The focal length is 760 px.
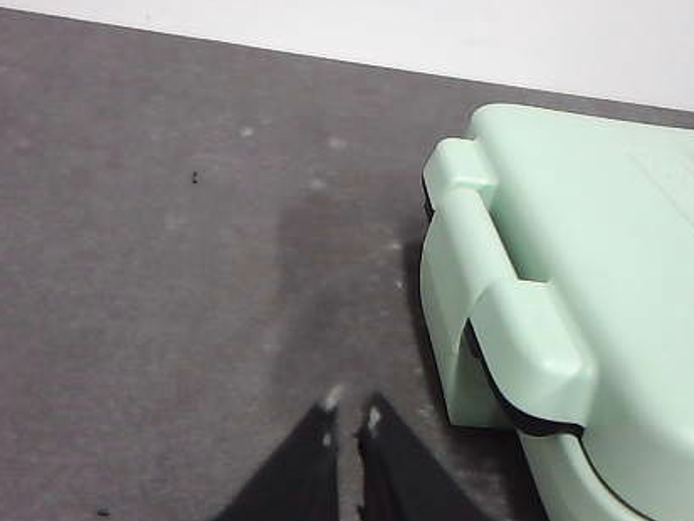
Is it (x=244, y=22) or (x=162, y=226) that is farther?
(x=244, y=22)

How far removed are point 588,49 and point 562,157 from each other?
0.43 m

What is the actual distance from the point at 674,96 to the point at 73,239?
0.62m

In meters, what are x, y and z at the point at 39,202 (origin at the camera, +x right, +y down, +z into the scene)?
(-0.162, -0.031, 0.403)

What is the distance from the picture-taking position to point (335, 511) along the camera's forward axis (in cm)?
11.1

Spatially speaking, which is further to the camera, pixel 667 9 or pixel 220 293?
pixel 667 9

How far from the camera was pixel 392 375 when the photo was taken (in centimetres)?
33.7

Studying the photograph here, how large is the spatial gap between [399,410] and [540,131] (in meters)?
0.15

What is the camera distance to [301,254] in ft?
1.34

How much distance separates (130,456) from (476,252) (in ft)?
0.48

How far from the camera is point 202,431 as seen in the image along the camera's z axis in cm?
29.0

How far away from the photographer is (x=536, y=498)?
0.29 m

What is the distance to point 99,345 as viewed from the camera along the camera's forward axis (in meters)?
0.32

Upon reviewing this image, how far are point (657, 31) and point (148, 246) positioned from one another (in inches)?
22.04

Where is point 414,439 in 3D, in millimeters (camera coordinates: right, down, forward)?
(9, 23, 100)

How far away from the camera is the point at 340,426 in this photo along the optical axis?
12.02 inches

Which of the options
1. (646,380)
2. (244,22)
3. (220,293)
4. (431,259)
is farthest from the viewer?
(244,22)

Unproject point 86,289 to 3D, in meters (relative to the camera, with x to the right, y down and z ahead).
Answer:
(-0.118, 0.013, 0.349)

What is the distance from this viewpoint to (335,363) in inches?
13.26

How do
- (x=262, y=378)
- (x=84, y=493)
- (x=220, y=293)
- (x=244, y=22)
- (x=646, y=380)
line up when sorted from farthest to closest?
(x=244, y=22) → (x=220, y=293) → (x=262, y=378) → (x=84, y=493) → (x=646, y=380)

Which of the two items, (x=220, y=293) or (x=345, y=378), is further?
(x=220, y=293)

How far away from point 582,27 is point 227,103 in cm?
35.8

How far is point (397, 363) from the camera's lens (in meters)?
0.34
